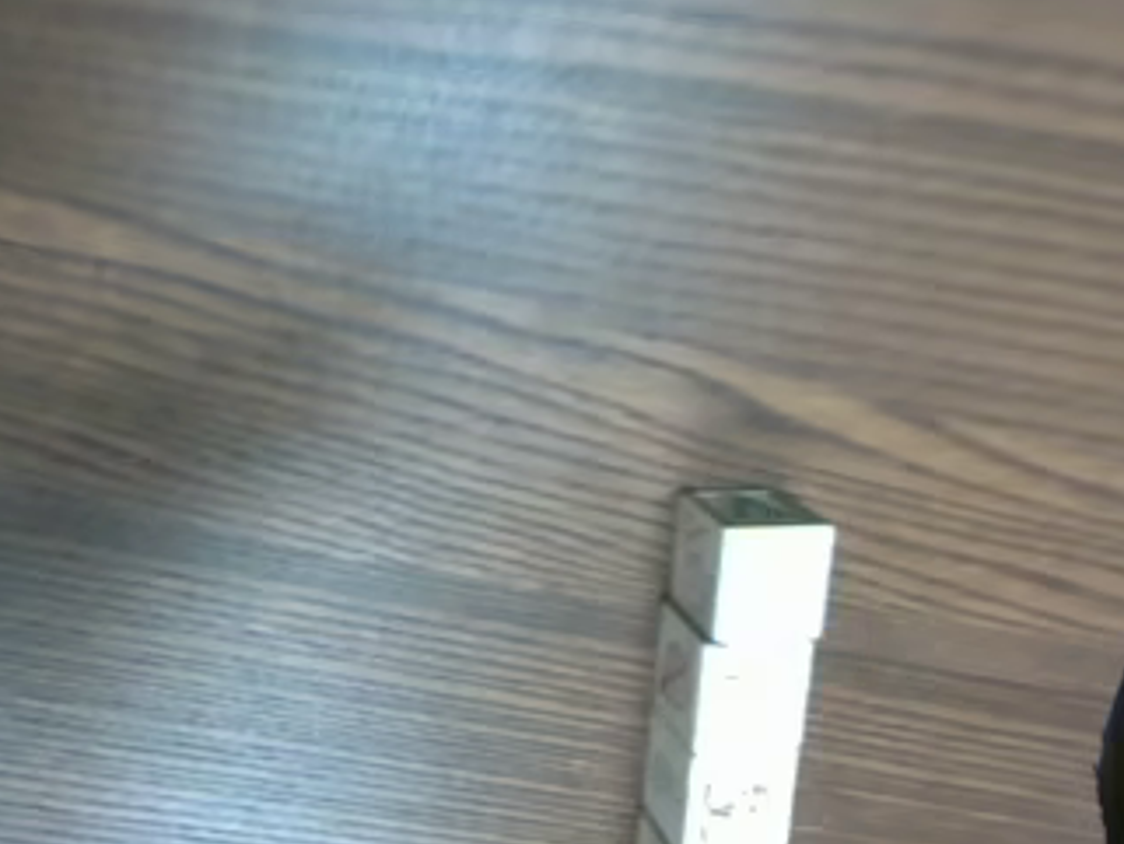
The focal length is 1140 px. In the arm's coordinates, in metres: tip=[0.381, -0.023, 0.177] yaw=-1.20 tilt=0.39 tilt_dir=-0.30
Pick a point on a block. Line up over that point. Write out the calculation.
Block: pixel (754, 548)
Where the gripper would land: (296, 334)
Offset right in the image ≈ 0.109 m
Offset up in the image ≈ -0.052 m
Image right, in the arm's axes = (cos(yaw), sin(yaw)) = (cos(-1.20), sin(-1.20)) = (0.362, -0.932)
Image up, in the arm's axes = (-sin(yaw), cos(yaw)) = (0.932, 0.362)
Move = offset right * image right + offset up * image up = 0.109 * (0.362, -0.932) + (-0.052) * (0.932, 0.362) = (-0.009, -0.120) m
Target = tip + move = (0.381, -0.023) + (-0.009, -0.120) = (0.372, -0.143) m
Length of the move = sqrt((-0.009)^2 + (-0.120)^2) = 0.120 m
Already lined up (within 0.02 m)? 0.120 >= 0.02, so no
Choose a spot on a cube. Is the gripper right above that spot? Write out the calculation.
Cube: pixel (733, 688)
Where the gripper would land: (296, 334)
Offset right in the image ≈ 0.105 m
Offset up in the image ≈ -0.089 m
Image right, in the arm's axes = (cos(yaw), sin(yaw)) = (cos(-1.20), sin(-1.20)) = (0.362, -0.932)
Image up, in the arm's axes = (-sin(yaw), cos(yaw)) = (0.932, 0.362)
Move = offset right * image right + offset up * image up = 0.105 * (0.362, -0.932) + (-0.089) * (0.932, 0.362) = (-0.045, -0.130) m
Target = tip + move = (0.381, -0.023) + (-0.045, -0.130) = (0.336, -0.153) m
Length of the move = sqrt((-0.045)^2 + (-0.130)^2) = 0.138 m
Lined up (within 0.02 m)? 0.138 >= 0.02, so no
